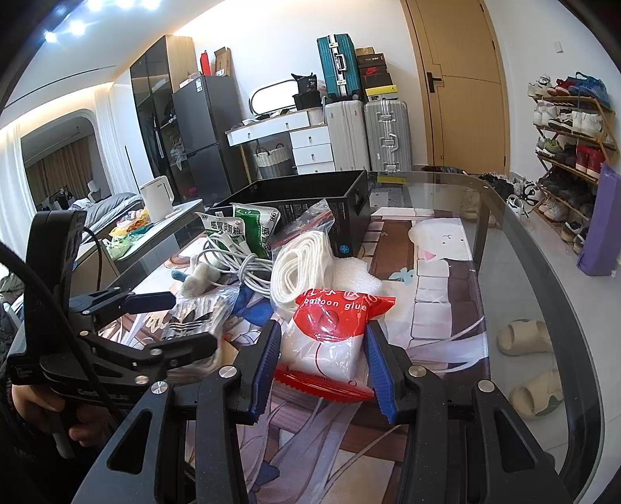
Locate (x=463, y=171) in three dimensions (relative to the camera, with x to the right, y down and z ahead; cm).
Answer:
(72.4, -49.7, 99.2)

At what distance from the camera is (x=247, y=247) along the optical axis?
0.816 ft

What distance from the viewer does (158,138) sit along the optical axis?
2075mm

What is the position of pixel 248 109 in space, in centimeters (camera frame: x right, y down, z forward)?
(-80.6, -173.3, 208.5)

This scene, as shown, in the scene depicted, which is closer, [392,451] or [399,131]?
[392,451]

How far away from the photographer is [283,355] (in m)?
0.116

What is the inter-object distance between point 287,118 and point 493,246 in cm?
200.1

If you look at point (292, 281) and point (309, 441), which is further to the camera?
point (292, 281)

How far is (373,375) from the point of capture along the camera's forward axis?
0.093m

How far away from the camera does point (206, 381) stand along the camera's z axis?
71 mm

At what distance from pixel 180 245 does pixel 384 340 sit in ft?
1.414

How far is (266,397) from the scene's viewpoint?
3.13 inches

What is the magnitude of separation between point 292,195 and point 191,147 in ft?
8.067

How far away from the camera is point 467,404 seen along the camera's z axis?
0.199 ft

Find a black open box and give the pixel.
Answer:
(311, 198)

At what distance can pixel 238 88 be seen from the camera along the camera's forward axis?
6.432 ft

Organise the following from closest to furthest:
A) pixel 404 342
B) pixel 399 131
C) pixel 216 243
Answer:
pixel 404 342 < pixel 216 243 < pixel 399 131

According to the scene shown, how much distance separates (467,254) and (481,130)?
2.423m
